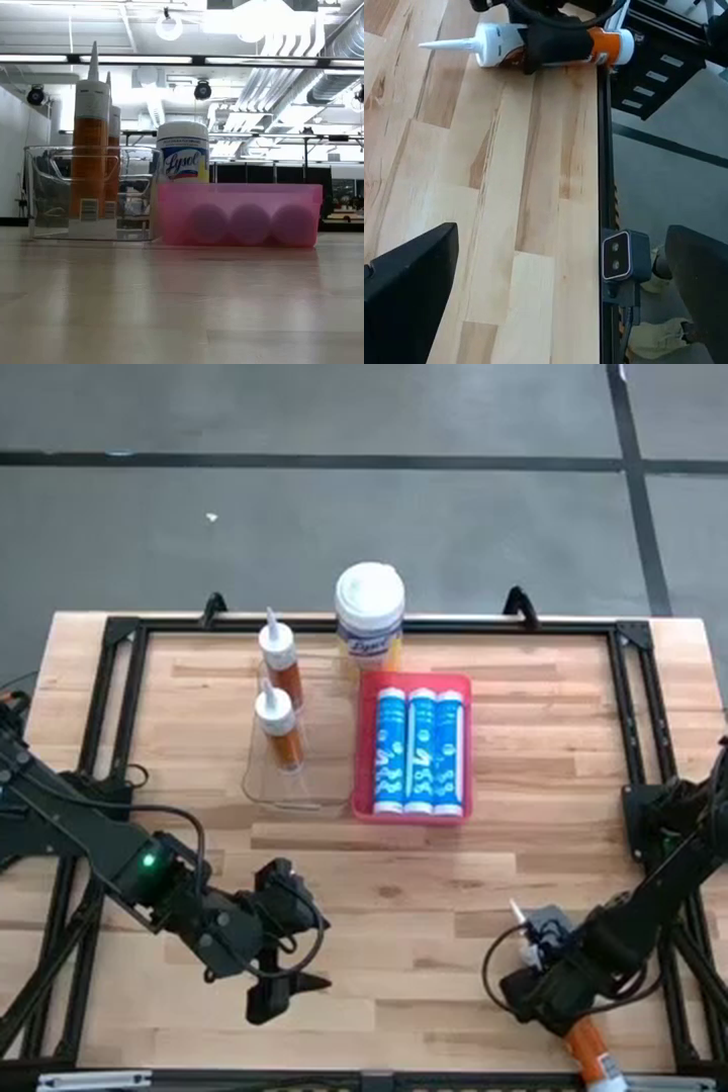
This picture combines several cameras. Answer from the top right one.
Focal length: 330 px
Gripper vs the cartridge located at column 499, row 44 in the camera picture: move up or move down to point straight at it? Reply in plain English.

Camera frame says up.

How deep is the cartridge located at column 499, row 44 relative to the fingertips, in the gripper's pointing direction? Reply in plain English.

Approx. 32 cm.

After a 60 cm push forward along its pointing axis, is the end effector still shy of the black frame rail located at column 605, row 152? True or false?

False

